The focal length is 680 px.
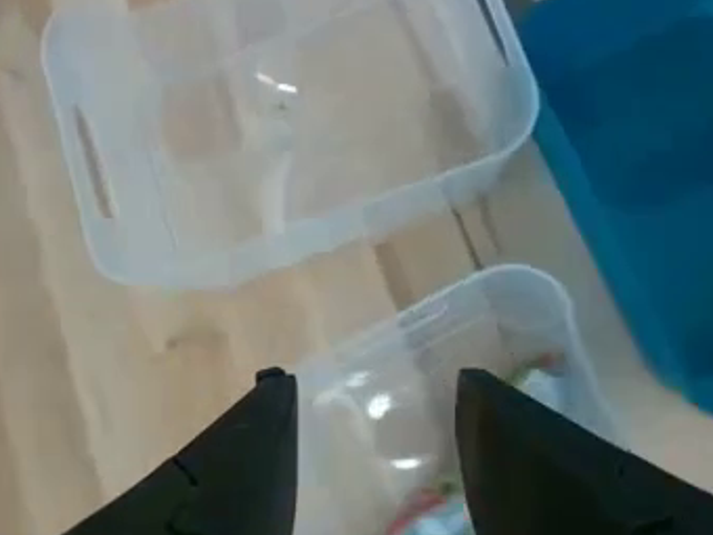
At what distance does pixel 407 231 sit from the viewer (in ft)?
1.149

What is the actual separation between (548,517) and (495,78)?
31.2 centimetres

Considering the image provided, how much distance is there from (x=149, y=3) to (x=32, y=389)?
9.01 inches

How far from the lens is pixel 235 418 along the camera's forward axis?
0.083 metres

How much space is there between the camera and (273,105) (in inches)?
14.61

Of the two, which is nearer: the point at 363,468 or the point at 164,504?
the point at 164,504

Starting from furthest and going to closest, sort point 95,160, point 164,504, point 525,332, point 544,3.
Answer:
point 95,160 > point 525,332 > point 544,3 > point 164,504

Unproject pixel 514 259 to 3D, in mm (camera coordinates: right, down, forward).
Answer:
(77, -4, 340)

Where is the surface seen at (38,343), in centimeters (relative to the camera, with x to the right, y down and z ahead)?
(-17.7, 4.2, 36.9)

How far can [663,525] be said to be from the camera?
0.199 feet

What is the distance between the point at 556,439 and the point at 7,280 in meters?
0.372

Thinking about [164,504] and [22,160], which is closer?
[164,504]

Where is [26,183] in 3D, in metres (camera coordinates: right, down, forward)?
(-0.191, -0.048, 0.386)

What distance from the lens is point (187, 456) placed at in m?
0.072

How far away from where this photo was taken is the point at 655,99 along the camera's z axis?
1.119ft

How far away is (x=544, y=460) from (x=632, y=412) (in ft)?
0.892

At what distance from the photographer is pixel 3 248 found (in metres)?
0.382

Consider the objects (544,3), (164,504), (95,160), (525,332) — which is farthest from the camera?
(95,160)

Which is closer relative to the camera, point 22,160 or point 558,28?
point 558,28

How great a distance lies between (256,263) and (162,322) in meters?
0.065

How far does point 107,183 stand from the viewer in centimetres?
37.9

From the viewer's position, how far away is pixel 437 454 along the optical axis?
330mm
